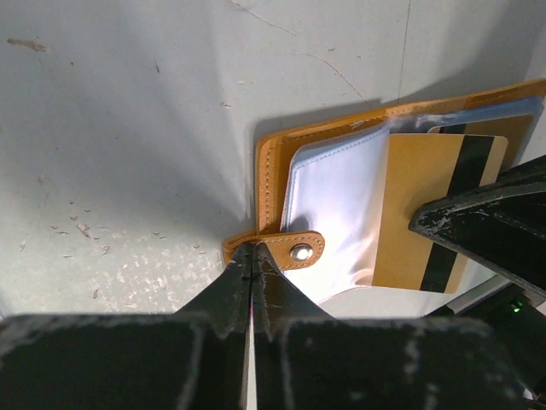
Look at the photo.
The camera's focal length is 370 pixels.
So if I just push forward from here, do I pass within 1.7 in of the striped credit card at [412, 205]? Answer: No.
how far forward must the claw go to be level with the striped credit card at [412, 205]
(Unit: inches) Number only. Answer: 1.2
